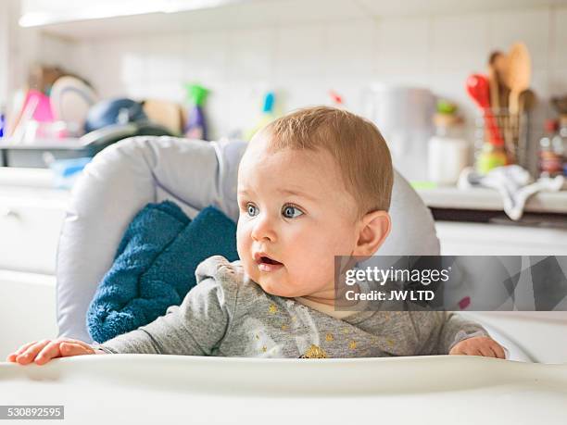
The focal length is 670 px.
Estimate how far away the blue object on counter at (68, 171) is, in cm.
180.5
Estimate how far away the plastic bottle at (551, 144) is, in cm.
195.4
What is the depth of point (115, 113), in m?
2.373
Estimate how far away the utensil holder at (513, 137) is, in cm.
195.6
